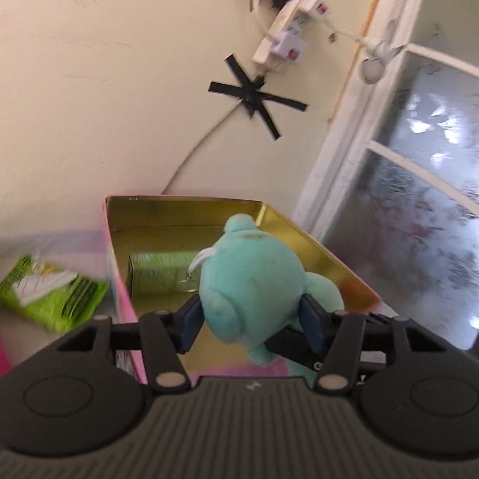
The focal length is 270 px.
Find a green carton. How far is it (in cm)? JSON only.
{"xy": [159, 273], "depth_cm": 31.3}
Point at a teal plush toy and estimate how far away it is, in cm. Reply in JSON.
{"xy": [251, 280], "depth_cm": 12.6}
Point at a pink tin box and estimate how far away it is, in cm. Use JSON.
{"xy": [122, 291], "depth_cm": 21.8}
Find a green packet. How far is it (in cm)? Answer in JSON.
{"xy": [52, 295], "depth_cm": 22.8}
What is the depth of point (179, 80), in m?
0.354
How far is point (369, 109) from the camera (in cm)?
57.0
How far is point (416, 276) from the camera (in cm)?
54.2
